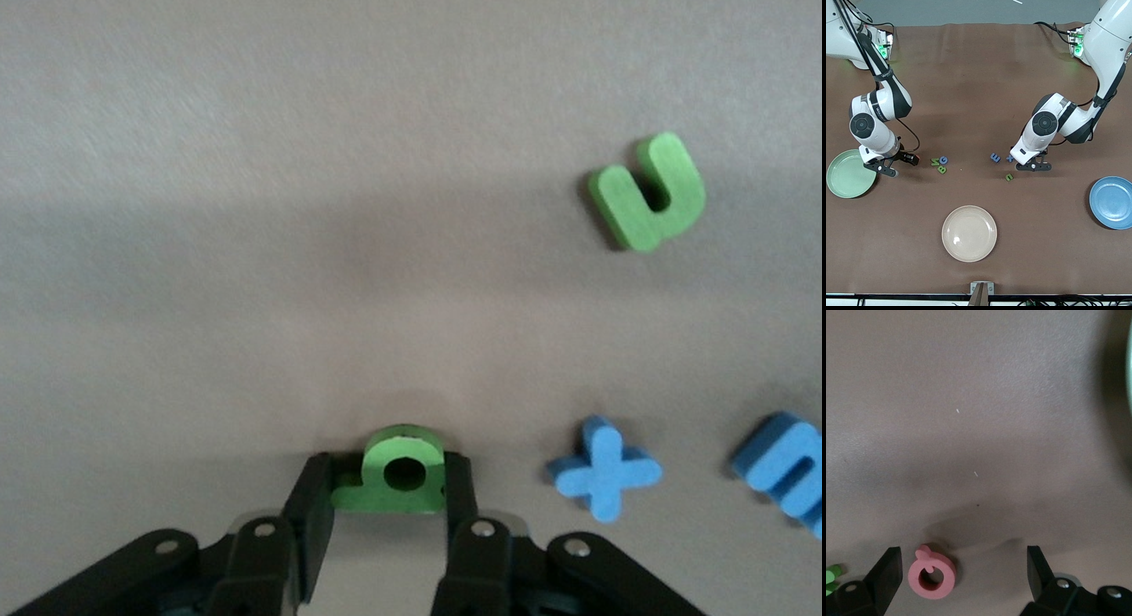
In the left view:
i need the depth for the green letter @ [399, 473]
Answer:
around 6.2 inches
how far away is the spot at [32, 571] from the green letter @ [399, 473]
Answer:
around 4.7 inches
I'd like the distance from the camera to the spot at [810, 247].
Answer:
around 5.6 inches
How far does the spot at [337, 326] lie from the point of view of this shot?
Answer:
around 5.8 inches
